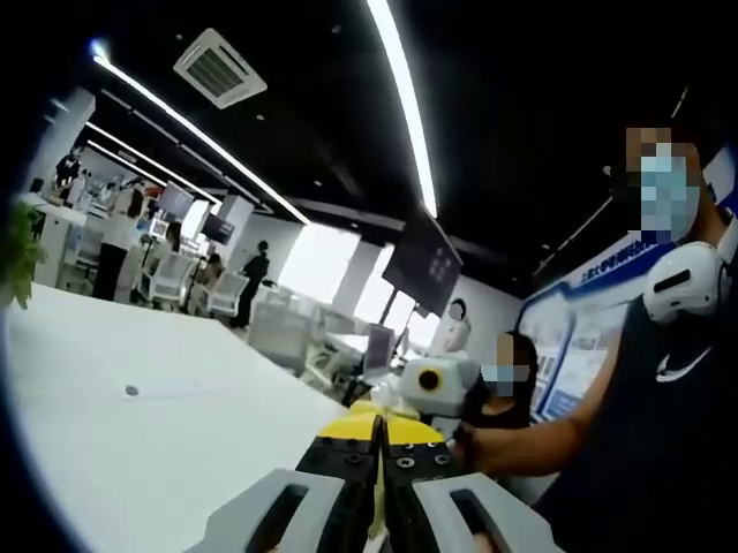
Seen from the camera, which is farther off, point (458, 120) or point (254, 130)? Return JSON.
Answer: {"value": "point (254, 130)"}
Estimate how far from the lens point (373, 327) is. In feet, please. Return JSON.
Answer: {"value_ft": 3.4}
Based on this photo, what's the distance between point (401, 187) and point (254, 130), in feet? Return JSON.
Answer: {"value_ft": 7.6}
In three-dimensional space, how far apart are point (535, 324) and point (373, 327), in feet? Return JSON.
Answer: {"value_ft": 10.5}
